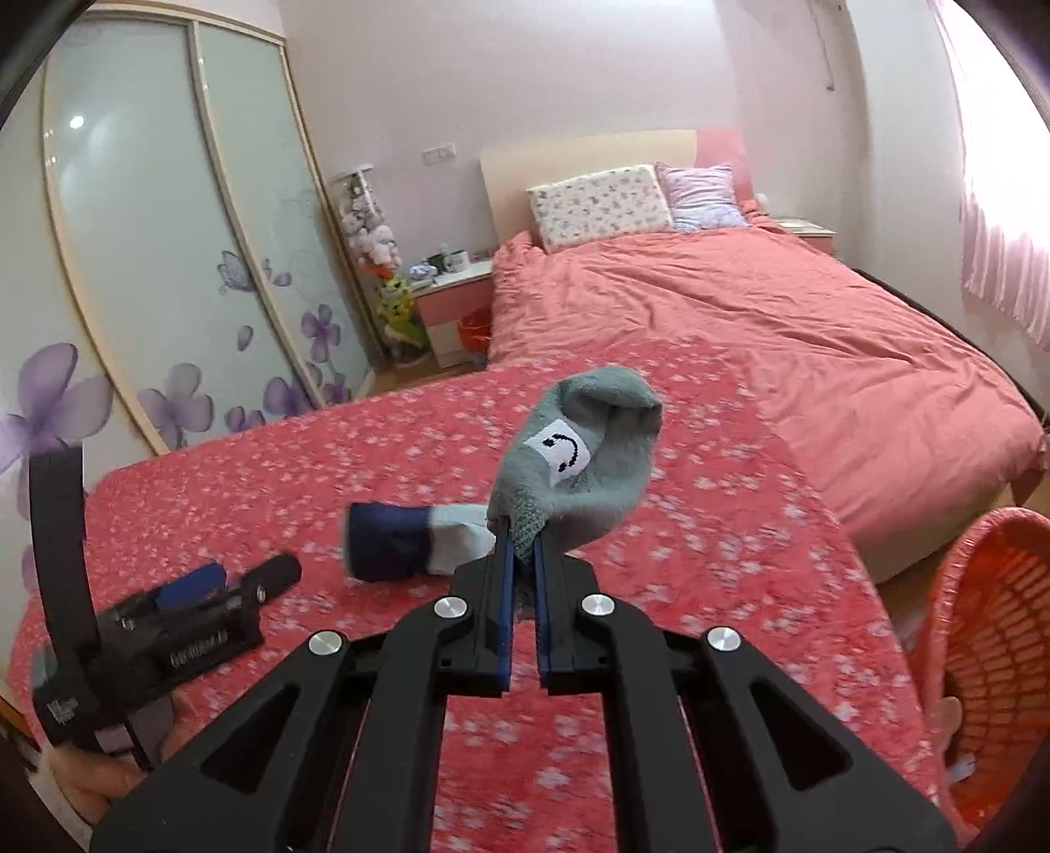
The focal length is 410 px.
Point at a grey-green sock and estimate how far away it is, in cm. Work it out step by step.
Pixel: (578, 460)
Edge pixels: (522, 429), (636, 503)
Apparent size = √((636 − 522)² + (503 − 429)²) = 136 px
True size ≈ 4.8 cm
Depth = focal length × true size ÷ apparent size = 410 × 4.8 ÷ 136 = 14.5 cm
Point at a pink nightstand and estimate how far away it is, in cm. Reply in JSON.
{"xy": [453, 309], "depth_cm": 192.2}
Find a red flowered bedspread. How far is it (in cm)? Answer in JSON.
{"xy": [276, 473], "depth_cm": 37.7}
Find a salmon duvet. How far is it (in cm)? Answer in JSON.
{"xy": [755, 329], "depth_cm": 90.6}
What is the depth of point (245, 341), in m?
1.221
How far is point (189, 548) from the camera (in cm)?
30.3
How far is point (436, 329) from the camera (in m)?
1.995
